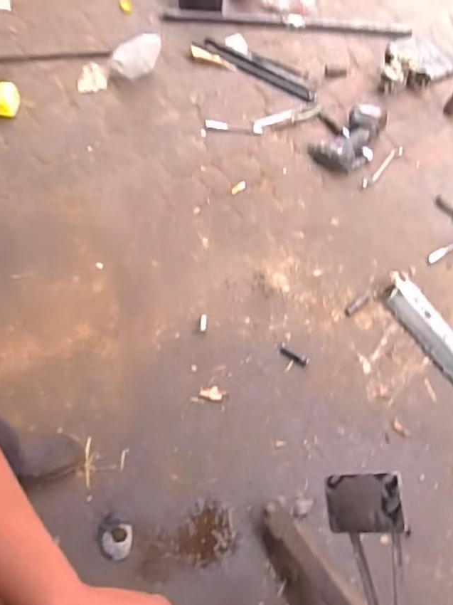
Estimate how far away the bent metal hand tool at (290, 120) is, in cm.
181.3
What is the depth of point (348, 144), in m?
1.67
